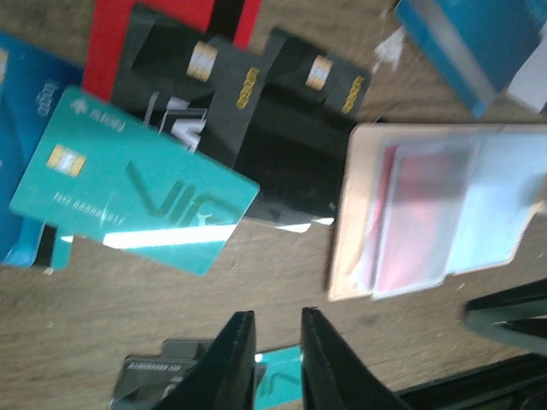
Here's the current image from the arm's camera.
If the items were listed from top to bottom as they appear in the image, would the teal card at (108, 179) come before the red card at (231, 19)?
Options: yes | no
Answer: no
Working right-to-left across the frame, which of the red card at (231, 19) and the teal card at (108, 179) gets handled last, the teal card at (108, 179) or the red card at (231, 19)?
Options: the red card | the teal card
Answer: the teal card
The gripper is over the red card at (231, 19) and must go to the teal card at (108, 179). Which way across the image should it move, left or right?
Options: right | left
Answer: left
